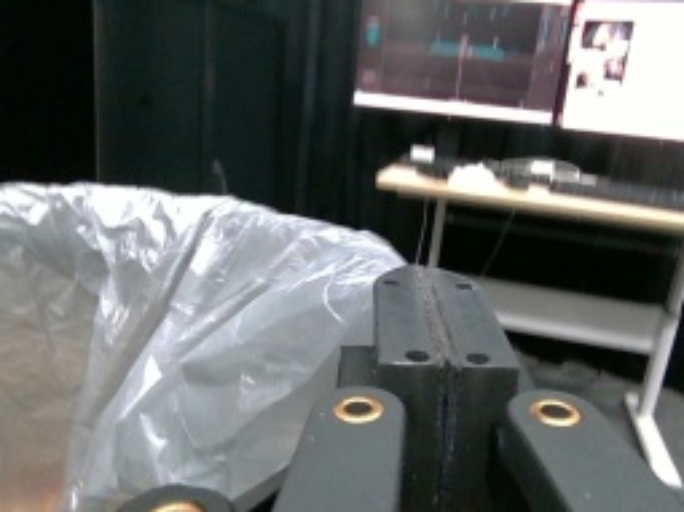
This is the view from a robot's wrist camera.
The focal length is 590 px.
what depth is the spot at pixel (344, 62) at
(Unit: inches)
79
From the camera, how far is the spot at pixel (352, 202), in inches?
84
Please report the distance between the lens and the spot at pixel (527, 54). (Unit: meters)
1.62
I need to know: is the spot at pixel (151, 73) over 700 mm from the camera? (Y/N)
Y.
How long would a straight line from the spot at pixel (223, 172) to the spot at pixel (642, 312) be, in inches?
51
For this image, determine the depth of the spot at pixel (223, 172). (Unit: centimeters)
165
